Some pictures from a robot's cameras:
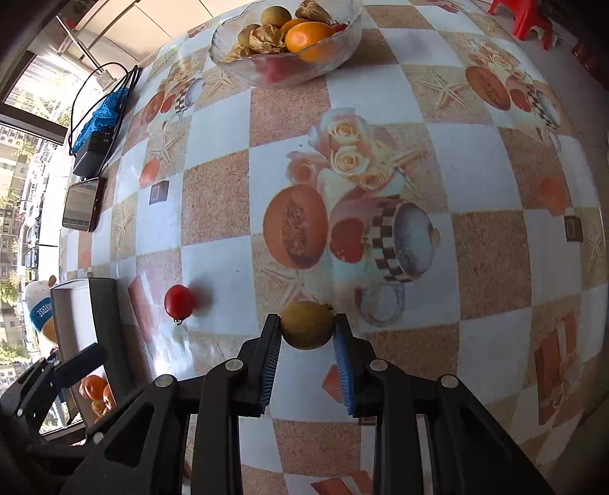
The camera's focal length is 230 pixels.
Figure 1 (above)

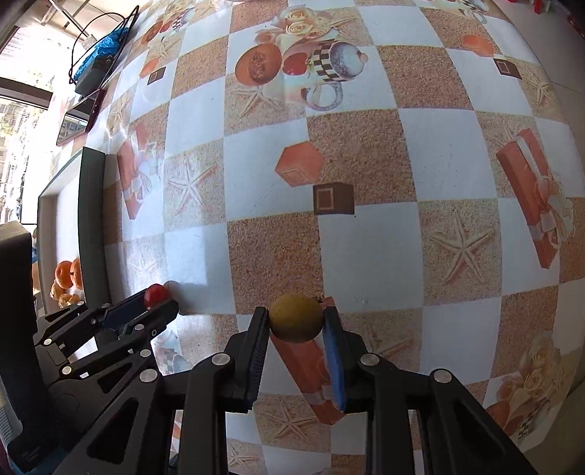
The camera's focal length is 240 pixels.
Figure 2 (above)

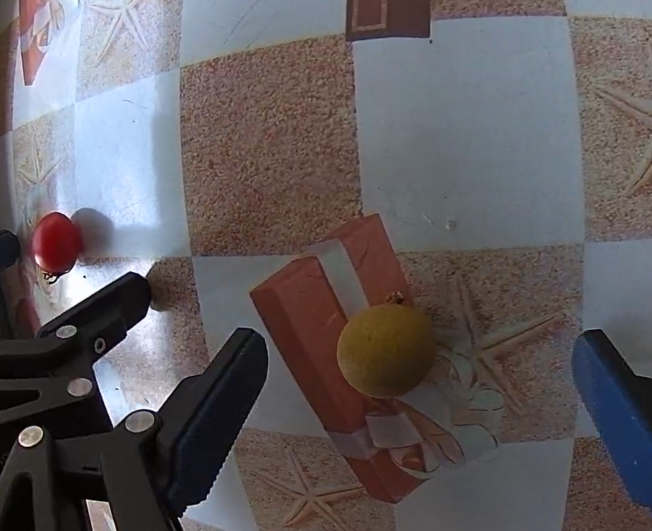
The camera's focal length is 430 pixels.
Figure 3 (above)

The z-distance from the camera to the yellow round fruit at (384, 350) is 12.4 cm.
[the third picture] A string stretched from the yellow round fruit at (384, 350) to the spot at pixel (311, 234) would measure 4.9 cm.
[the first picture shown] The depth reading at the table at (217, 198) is 15.6 cm.
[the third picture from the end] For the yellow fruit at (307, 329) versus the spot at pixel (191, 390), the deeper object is the yellow fruit at (307, 329).
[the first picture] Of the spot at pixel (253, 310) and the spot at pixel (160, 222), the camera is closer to the spot at pixel (253, 310).
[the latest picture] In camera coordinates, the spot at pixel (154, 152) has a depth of 16.7 cm.
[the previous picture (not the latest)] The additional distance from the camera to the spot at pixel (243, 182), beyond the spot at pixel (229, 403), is 12.7 cm.
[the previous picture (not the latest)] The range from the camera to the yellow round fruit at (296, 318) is 10.3 cm.
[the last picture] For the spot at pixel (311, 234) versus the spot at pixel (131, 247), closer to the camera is the spot at pixel (311, 234).
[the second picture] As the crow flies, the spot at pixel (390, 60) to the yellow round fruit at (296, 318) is 21.7 cm.
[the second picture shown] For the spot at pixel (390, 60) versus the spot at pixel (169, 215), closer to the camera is the spot at pixel (390, 60).
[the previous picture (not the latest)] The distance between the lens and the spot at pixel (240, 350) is 8.7 cm.
